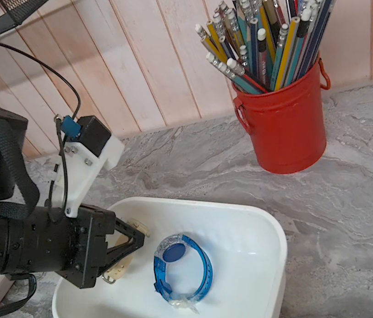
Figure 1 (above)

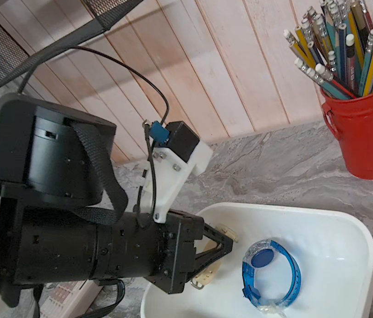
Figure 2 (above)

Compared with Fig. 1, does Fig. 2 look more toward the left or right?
left
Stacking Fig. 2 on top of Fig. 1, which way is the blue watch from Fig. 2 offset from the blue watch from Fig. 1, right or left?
right
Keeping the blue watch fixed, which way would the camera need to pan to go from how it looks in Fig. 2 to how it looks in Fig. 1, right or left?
right
